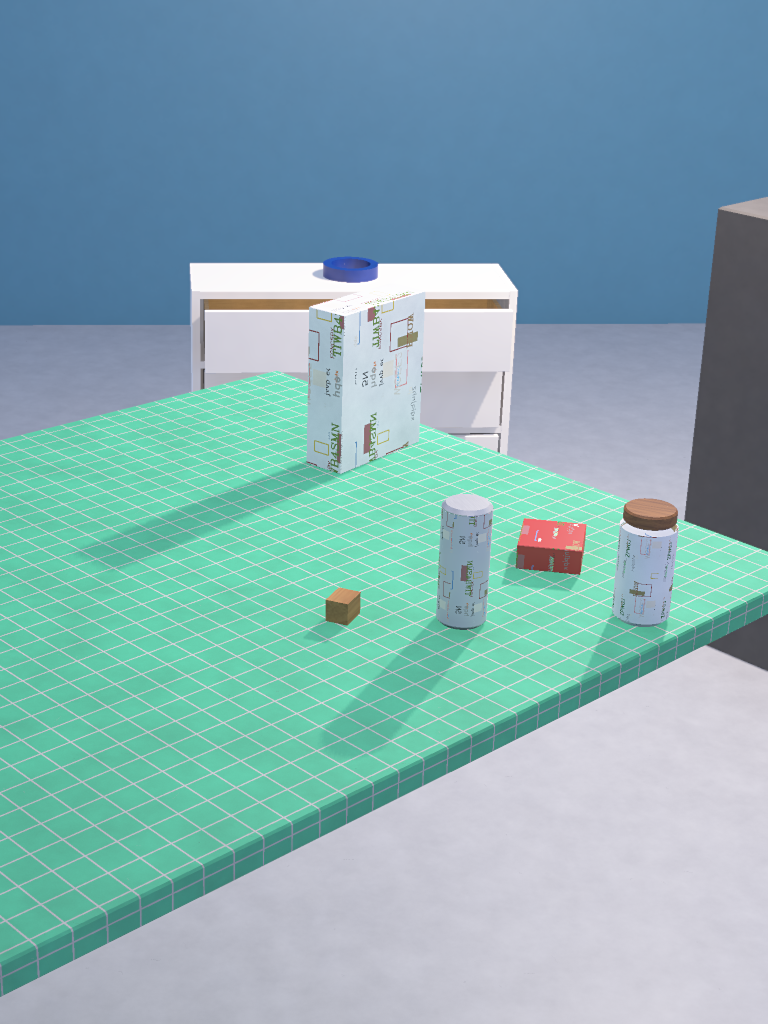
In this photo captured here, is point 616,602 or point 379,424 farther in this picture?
point 379,424

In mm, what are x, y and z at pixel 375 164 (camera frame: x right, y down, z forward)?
(-26, -1068, 5230)

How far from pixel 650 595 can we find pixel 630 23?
12.357 ft

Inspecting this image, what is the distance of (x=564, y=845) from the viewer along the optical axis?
2.726 meters

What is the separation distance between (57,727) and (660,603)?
634mm

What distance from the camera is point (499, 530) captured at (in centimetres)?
201.3

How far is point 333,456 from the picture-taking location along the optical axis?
2163mm

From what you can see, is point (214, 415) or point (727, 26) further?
point (727, 26)

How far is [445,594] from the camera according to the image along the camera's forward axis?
5.758ft

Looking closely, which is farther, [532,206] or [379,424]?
[532,206]

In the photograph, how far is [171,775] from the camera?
1485mm

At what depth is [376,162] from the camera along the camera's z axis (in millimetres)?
5228

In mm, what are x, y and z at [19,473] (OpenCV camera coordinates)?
(-456, -48, 2131)

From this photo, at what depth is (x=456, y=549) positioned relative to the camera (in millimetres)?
1729

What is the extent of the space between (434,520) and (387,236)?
11.156 feet

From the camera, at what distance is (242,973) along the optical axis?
7.880 feet

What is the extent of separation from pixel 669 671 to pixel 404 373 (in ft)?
4.242
